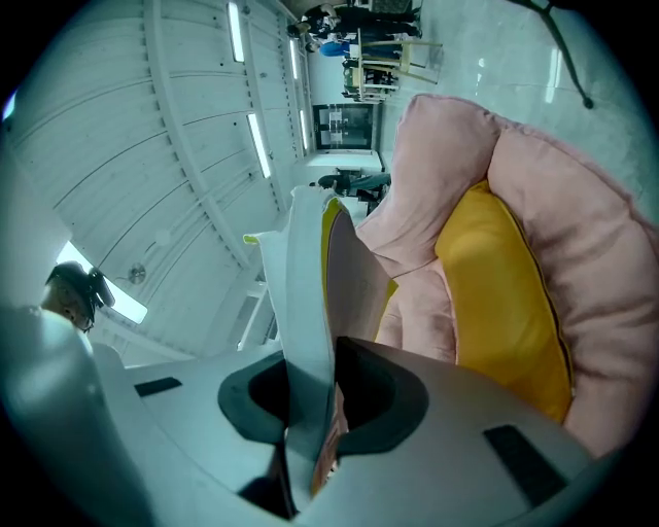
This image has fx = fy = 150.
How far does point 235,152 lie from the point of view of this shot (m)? 2.23 m
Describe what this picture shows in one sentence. A sideways wide-angle view shows a gripper with a pale, flat item between its jaws beside a puffy pink seat with a yellow cushion, in a large room with a white ceiling and people in the background.
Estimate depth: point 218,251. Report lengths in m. 2.35 m
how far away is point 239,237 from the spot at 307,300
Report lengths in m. 3.31 m
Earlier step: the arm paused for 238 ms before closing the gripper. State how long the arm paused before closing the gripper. The arm paused for 238 ms.
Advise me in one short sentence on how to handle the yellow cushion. Grasp it gently by an edge, since it looks soft and will give when squeezed.
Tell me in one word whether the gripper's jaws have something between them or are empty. Something
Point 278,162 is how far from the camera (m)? 3.69 m
